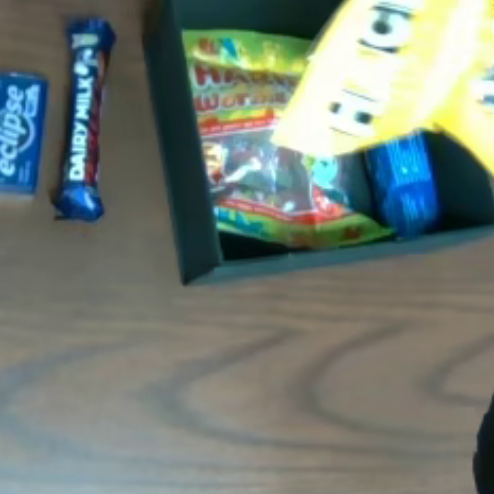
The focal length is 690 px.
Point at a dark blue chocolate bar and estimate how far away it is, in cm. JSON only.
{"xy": [79, 206], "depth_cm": 44.8}
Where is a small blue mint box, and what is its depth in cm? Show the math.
Position in the image: (18, 92)
Edge pixels: (5, 190), (20, 73)
Span in pixels = √((20 - 5)² + (190 - 73)²) = 118 px
True span ≈ 8.1 cm
Depth = focal length · true span / span in pixels = 690 · 8.1 / 118 = 47.4 cm
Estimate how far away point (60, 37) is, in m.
0.505
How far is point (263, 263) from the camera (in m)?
0.408
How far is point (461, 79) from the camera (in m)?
0.284
